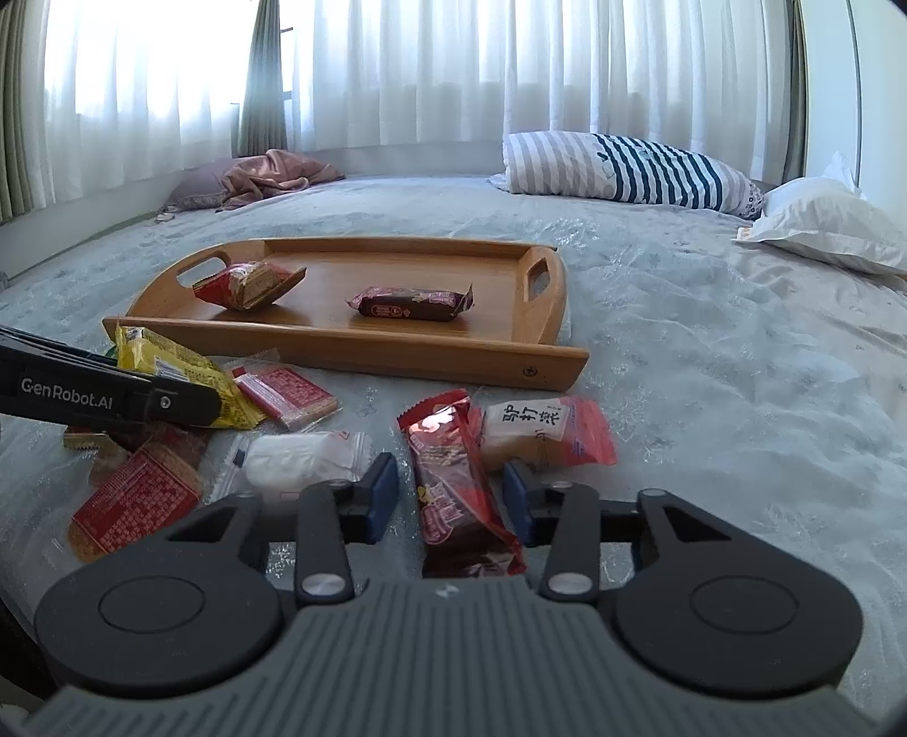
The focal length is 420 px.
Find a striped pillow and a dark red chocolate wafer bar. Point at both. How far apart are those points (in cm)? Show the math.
Striped pillow: at (546, 162), depth ≈ 108.6 cm
Dark red chocolate wafer bar: at (401, 303), depth ≈ 29.3 cm
Offset in the image plane ≈ 60.8 cm
Depth offset = 108.6 - 29.3 = 79.3 cm
Distance = √(offset in the image plane² + depth offset²) = √(60.8² + 79.3²) = 99.9 cm
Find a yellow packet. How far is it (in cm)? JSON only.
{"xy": [146, 351], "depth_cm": 17.0}
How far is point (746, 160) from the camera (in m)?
1.282
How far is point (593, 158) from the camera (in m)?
1.098
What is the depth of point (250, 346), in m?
0.250
